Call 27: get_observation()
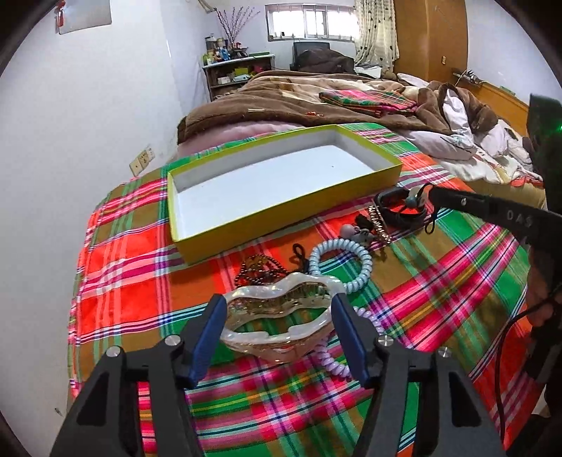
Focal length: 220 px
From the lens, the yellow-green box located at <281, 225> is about 8.2 inches away.
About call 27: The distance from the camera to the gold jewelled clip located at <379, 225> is 7.5 inches.
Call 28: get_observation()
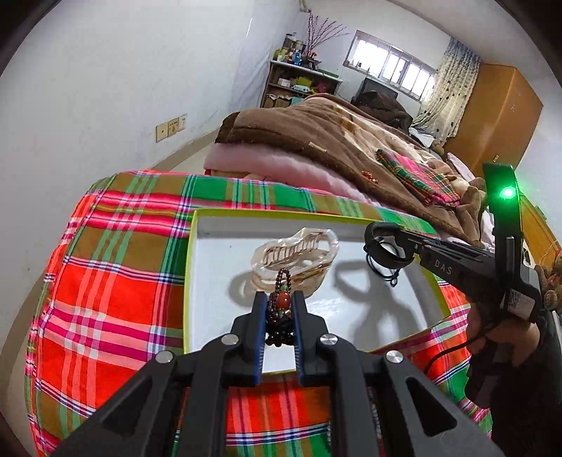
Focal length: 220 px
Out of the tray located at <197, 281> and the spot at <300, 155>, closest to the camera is the tray located at <197, 281>.
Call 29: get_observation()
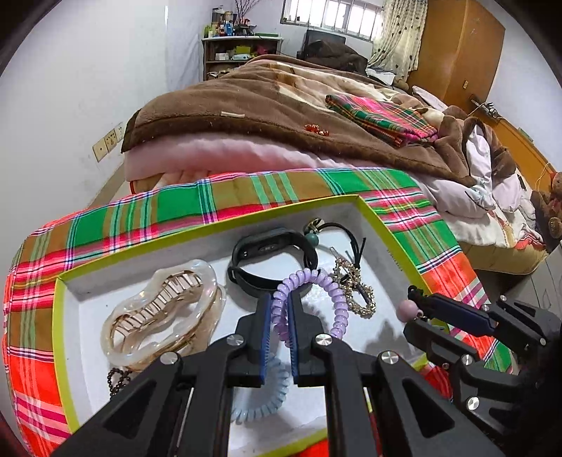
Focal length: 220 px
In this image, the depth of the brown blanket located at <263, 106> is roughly 14.5 inches.
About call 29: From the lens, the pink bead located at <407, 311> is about 4.5 inches away.
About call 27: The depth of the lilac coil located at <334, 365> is 4.8 inches.
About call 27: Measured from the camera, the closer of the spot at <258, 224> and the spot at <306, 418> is the spot at <306, 418>.
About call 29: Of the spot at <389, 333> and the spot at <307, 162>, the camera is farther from the spot at <307, 162>.
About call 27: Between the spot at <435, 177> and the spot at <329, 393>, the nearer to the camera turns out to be the spot at <329, 393>.
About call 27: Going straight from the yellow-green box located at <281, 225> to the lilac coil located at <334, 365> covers 5.3 inches.
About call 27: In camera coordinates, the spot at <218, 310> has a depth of 4.1 inches.
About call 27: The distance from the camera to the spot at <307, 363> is 5.2 inches.
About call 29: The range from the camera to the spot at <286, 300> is 4.8 inches.
